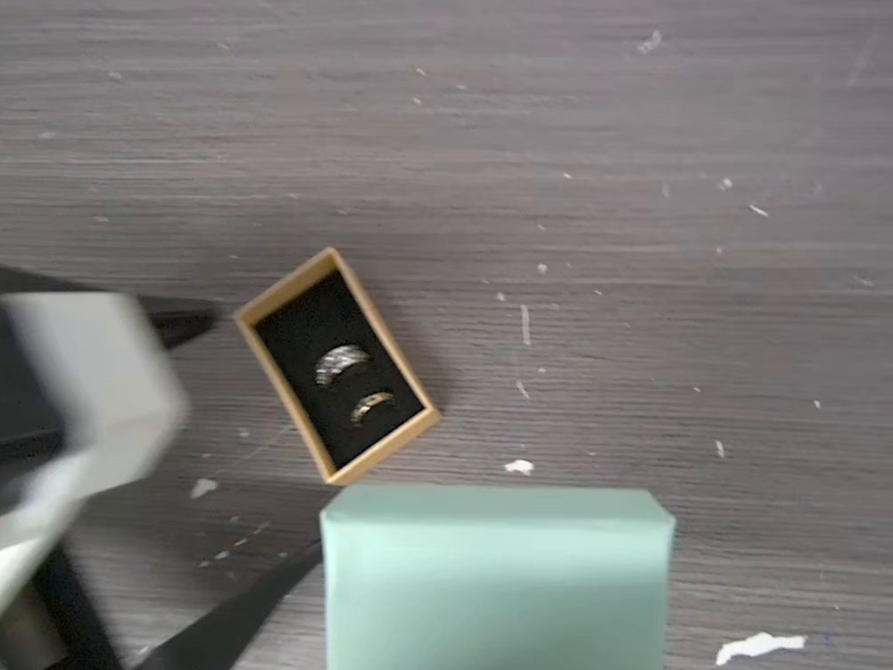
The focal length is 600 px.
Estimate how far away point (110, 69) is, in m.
0.30
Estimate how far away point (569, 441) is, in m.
0.25
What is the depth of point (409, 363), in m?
0.26
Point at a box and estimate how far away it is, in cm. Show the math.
Pixel: (311, 315)
Edge pixels: (282, 399), (389, 335)
Span in the image = √((389 - 282)² + (399 - 335)²) = 125 px
Physical span ≈ 5.0 cm
Depth = focal length · physical span / span in the image = 600 · 5.0 / 125 = 24.0 cm
